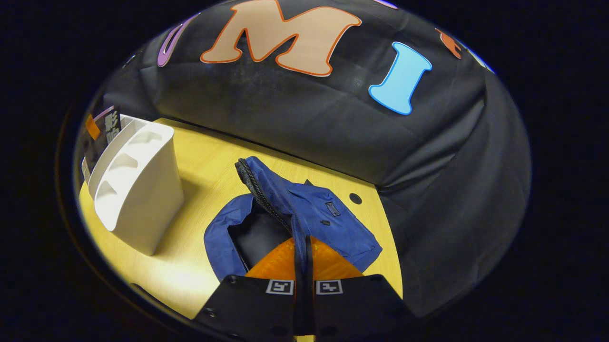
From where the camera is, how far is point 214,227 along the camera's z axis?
229mm

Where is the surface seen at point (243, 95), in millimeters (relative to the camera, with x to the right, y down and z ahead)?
(-182, -269, 364)

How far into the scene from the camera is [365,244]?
0.329m

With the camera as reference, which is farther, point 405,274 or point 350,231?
point 405,274

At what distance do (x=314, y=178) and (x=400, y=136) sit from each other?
13.96 inches

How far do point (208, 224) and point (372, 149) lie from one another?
54.4cm

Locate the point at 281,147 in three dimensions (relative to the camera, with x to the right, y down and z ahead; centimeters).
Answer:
(-8.1, -11.1, 51.1)

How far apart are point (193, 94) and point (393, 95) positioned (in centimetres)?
62.9

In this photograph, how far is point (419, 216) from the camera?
61.1 centimetres

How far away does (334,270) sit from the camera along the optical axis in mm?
83

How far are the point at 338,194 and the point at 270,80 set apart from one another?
0.467 metres

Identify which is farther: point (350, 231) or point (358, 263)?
point (350, 231)

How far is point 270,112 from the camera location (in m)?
0.414

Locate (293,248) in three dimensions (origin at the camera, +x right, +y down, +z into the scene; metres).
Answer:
(-0.010, 0.072, 0.118)

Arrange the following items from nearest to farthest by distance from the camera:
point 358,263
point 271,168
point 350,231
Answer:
point 358,263
point 350,231
point 271,168

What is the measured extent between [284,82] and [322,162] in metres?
0.340

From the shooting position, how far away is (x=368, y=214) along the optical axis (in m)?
0.487

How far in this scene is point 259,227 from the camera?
0.274 meters

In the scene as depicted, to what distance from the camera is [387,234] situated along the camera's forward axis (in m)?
0.439

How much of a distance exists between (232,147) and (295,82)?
32.8cm

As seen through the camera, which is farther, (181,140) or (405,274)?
(405,274)

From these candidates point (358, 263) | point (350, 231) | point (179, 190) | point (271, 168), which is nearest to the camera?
point (179, 190)

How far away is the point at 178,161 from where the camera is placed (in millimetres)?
338
